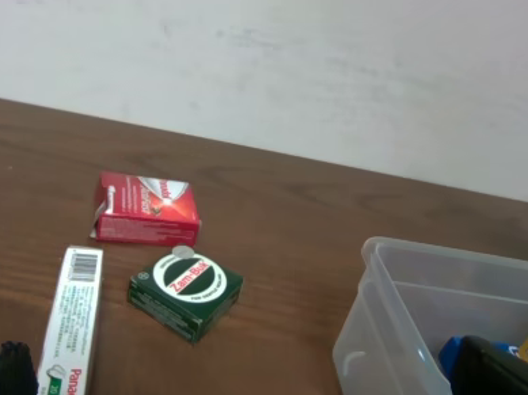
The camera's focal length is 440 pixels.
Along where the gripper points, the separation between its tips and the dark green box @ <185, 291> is 7.4 inches.
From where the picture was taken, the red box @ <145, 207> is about 15.2 inches away.
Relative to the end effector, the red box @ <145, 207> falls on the left.
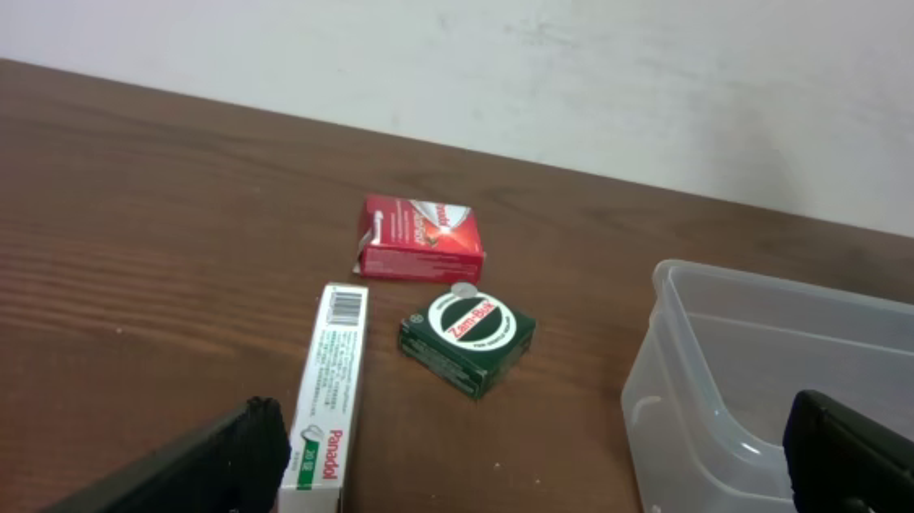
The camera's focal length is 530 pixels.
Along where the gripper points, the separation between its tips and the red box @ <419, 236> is 10.8 inches.
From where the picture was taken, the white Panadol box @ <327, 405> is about 8.9 inches away.
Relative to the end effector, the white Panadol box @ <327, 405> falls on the left.
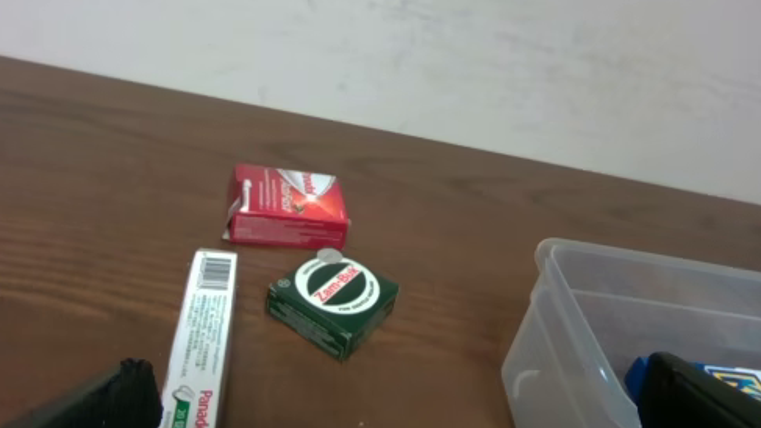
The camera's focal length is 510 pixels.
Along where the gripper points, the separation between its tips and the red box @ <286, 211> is 10.5 inches.
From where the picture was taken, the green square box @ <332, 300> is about 12.6 inches away.
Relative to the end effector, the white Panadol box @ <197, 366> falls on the left.
